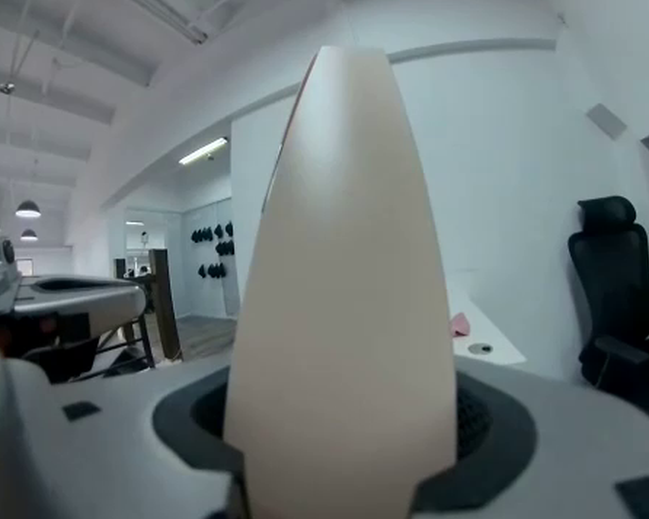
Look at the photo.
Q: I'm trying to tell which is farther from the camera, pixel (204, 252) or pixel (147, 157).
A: pixel (204, 252)
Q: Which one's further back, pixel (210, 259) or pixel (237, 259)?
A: pixel (210, 259)
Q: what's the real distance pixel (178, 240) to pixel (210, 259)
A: roughly 117 cm
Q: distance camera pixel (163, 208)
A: roughly 434 cm
